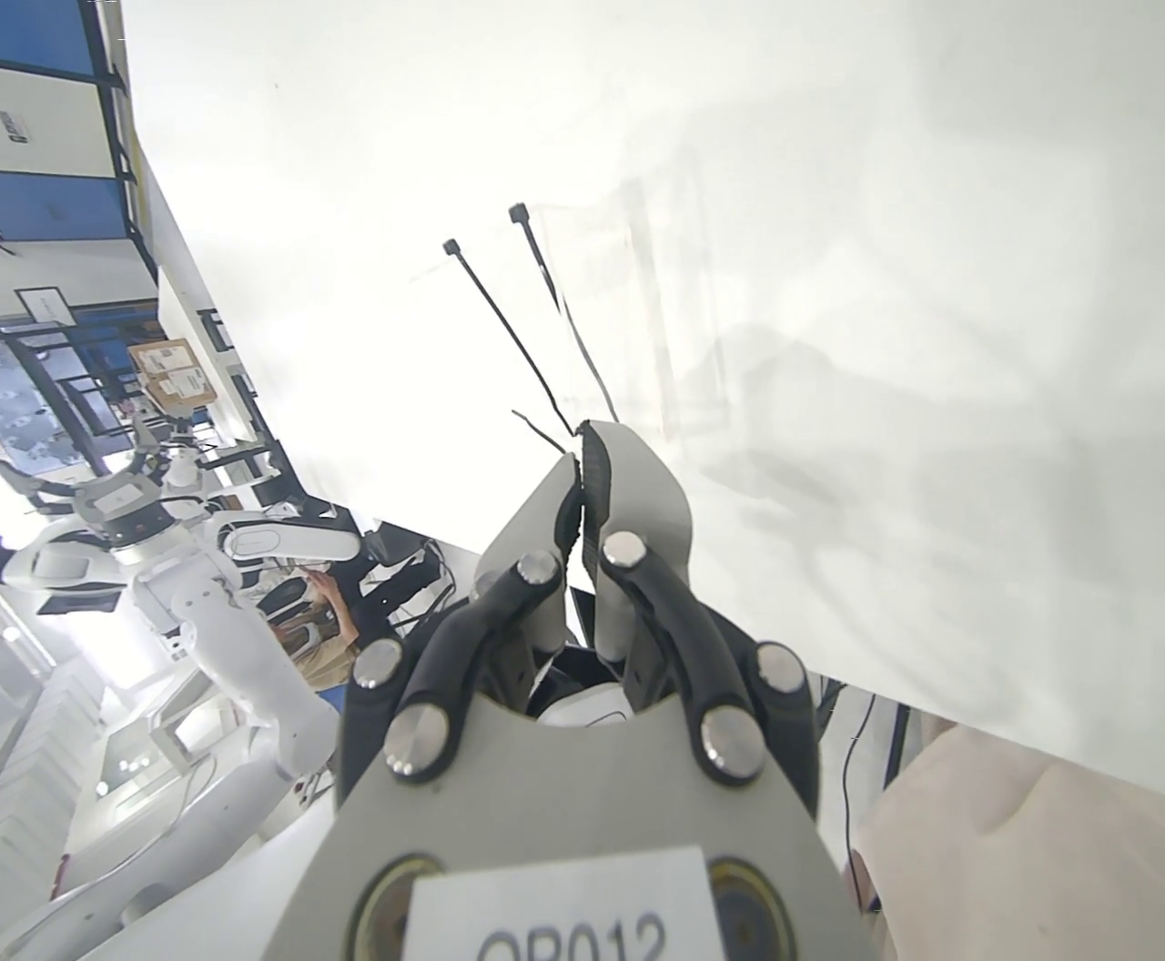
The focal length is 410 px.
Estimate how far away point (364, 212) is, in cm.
27.0
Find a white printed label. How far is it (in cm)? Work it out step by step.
Pixel: (629, 905)
Edges: (410, 904), (713, 904)
Apparent size = 713 - 410 = 303 px
Physical size ≈ 3.3 cm
Depth = focal length · physical size / apparent size = 410 · 3.3 / 303 = 4.5 cm
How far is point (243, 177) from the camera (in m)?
0.371
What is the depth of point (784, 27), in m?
0.102
